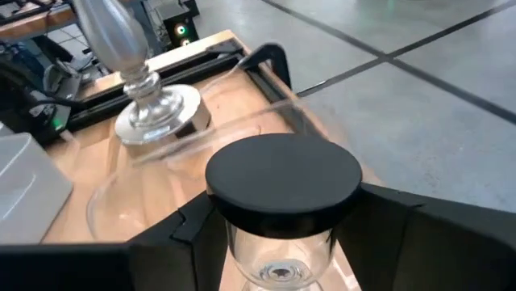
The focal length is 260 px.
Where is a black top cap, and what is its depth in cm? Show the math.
Location: (284, 177)
Edge pixels: (207, 185), (358, 185)
Apparent size = 358 - 207 = 151 px
Real size ≈ 4.4 cm
Depth = focal length × real size / apparent size = 260 × 4.4 / 151 = 7.6 cm
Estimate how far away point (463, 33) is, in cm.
188.0
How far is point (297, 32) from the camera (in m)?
2.52
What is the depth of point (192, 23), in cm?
225.2
